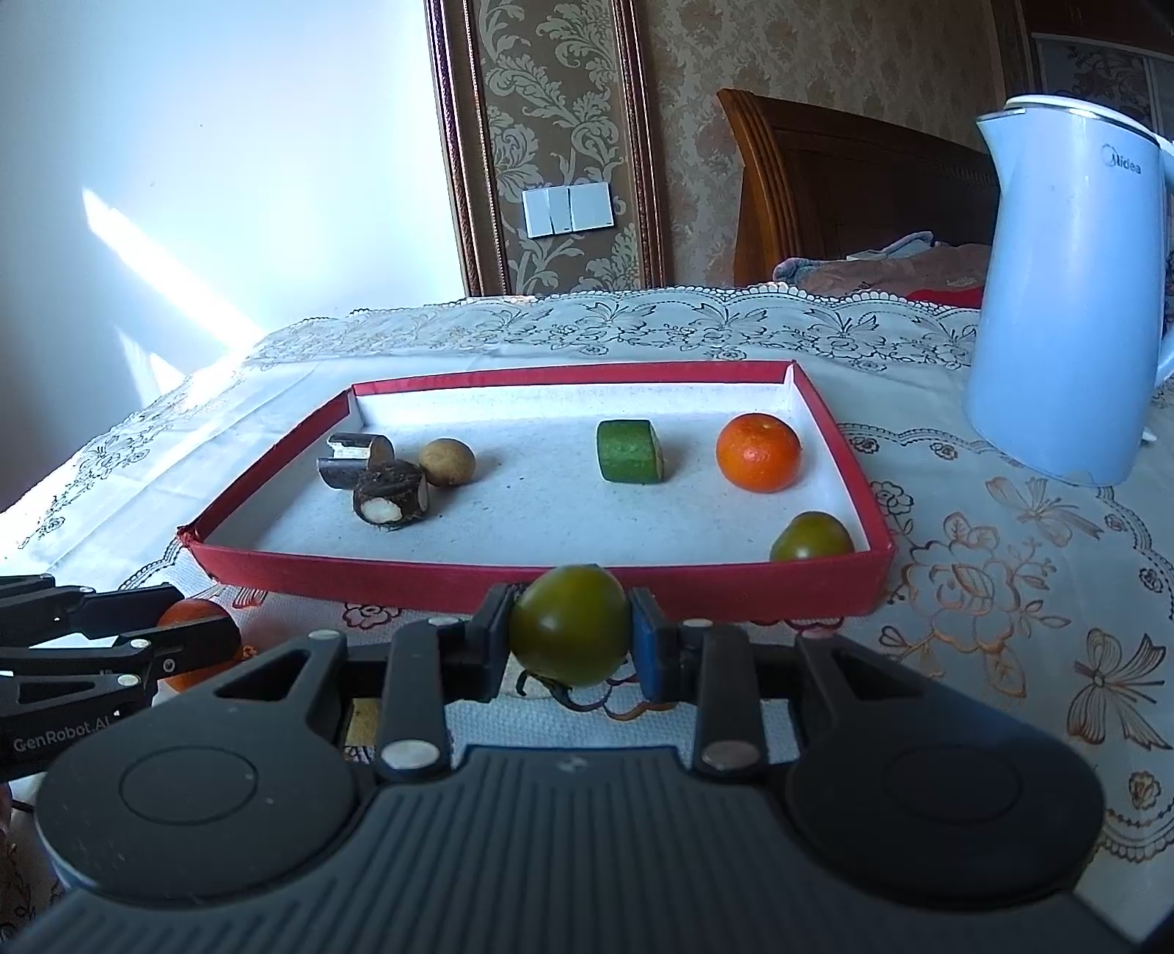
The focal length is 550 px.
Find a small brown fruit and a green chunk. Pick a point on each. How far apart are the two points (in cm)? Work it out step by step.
Small brown fruit: at (446, 463), depth ≈ 29.4 cm
Green chunk: at (629, 452), depth ≈ 27.1 cm
Gap across the image ≈ 9.7 cm
Depth gap = 29.4 - 27.1 = 2.3 cm
Distance = √(gap across the image² + depth gap²) = √(9.7² + 2.3²) = 10.0 cm
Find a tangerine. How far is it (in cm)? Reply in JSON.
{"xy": [758, 452], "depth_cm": 25.4}
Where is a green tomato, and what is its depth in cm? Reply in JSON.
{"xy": [811, 538], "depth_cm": 19.0}
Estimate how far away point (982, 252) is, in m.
1.226
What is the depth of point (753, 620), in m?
0.197
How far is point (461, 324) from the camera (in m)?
0.619
